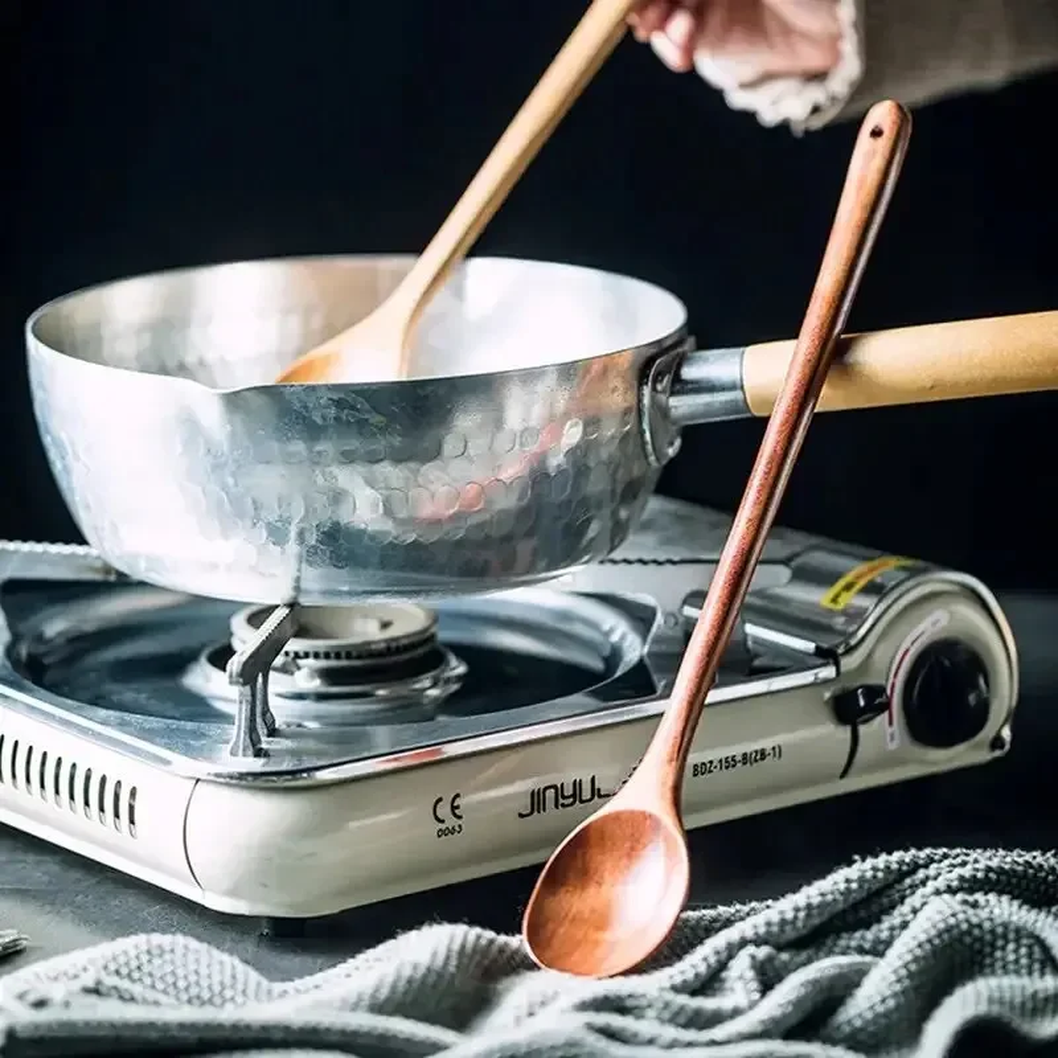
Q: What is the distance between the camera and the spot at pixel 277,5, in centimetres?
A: 144.5 centimetres
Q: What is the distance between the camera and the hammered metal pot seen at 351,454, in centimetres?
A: 111.6 centimetres
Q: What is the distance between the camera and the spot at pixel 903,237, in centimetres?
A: 145.9 centimetres
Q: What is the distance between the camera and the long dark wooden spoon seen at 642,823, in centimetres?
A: 109.1 centimetres
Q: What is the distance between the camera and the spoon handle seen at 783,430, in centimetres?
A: 111.3 centimetres
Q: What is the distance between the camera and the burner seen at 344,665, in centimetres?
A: 121.3 centimetres
